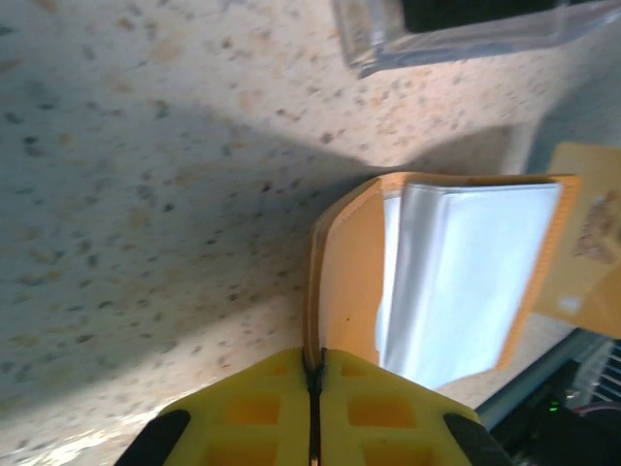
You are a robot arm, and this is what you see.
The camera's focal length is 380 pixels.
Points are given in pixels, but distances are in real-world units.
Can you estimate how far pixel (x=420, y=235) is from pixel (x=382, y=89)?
About 5.0 cm.

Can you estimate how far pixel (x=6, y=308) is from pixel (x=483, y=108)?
About 16.4 cm.

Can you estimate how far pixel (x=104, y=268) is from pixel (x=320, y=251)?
About 4.8 cm.

